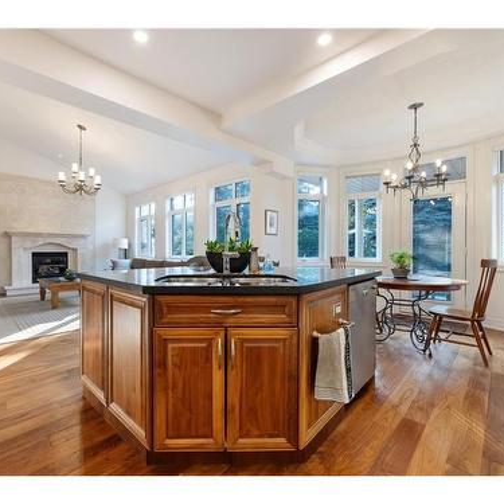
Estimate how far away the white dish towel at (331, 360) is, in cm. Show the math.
Endpoints: (339, 327), (342, 404)
Actual span ~ 39.0 cm
Span in pixels = sqrt((342 - 339)**2 + (404 - 327)**2) = 77 px
Focal length ~ 300 px
Depth = focal length * actual span / span in pixels = 300 * 39.0 / 77 = 151.9 cm
